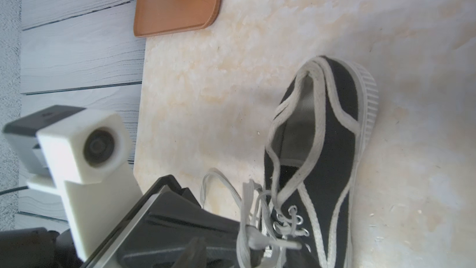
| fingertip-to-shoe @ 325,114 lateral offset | 52 millimetres to the right. |
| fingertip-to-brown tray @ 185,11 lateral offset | 123 millimetres to the left. |
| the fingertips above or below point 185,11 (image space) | Below. |
